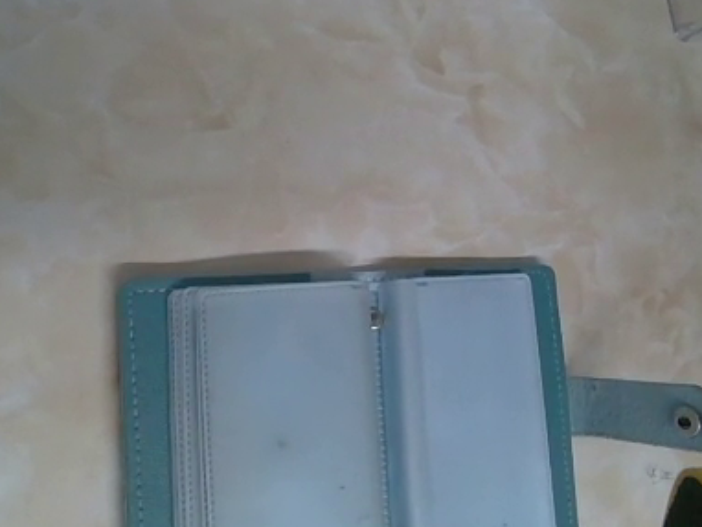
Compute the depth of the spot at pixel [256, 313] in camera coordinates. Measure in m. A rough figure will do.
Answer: 0.20 metres
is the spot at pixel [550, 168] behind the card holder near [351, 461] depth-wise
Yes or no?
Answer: Yes
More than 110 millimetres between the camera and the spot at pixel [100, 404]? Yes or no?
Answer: Yes
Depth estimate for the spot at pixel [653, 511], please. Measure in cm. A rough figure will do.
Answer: 30 centimetres
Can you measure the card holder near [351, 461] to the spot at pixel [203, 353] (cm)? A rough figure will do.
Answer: 6 centimetres
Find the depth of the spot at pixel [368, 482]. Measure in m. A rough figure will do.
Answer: 0.21 metres
